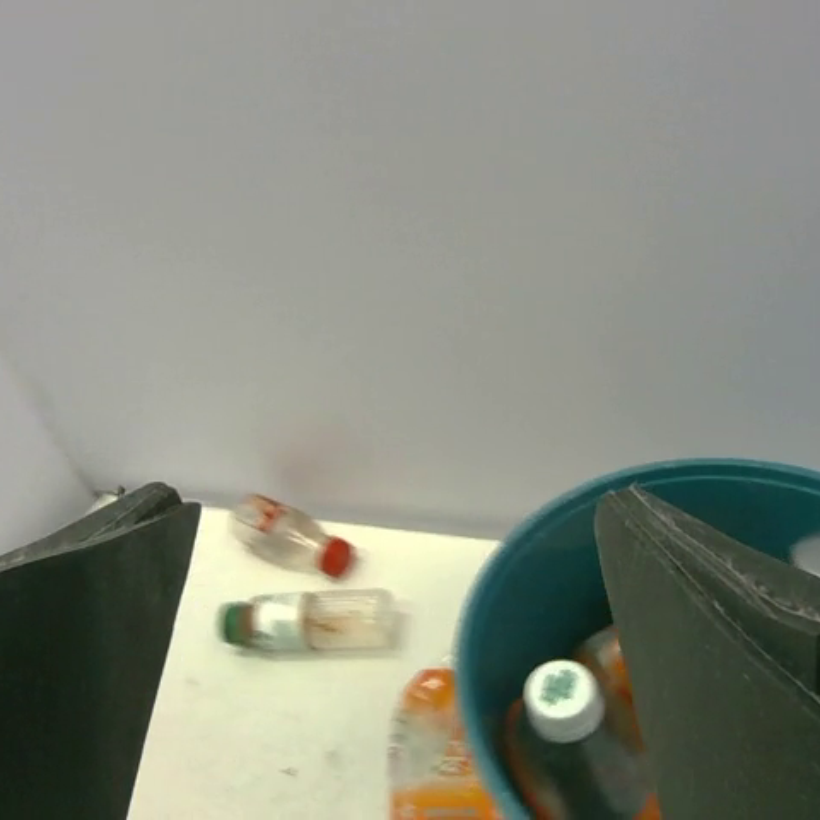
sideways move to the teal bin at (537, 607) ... 75 mm to the right.
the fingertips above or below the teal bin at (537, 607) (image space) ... Above.
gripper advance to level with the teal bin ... 99 mm.
